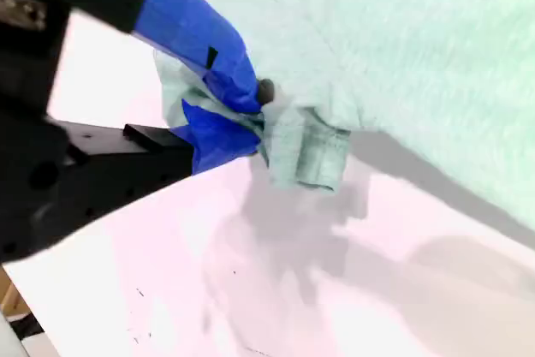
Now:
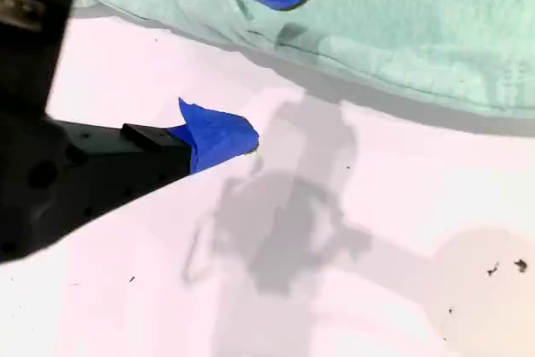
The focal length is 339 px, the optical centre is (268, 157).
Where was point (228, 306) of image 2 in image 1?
out of view
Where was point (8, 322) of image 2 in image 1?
[127, 336]
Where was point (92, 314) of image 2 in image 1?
out of view
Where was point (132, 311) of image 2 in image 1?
out of view
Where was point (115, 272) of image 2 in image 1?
[333, 343]
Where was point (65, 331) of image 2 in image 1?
out of view
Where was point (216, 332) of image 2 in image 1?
out of view
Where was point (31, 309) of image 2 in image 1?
[168, 338]
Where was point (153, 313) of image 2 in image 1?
out of view
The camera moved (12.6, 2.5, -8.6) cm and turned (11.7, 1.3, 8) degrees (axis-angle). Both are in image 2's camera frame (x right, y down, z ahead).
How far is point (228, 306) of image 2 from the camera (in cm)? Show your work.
Same point in image 1: out of view, so can't triangulate
Depth ≈ 16.4 cm
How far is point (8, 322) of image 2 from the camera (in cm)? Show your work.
Same point in image 1: (127, 336)
Lens distortion: small
With the camera's turn undone = (127, 336) rotated by (-11.7, -1.3, -8) degrees = (131, 462)
Disparity in y = 462 - 322 = 140 px
Pixels from centre = 462 - 157 = 305 px
Depth = (focal length · move down - pixels from centre · move ahead) / disparity = (339 · 2.5 - 305 · (-8.6)) / 140 = (847.5 - (-2623)) / 140 = 3470.5 / 140 = 24.8 cm
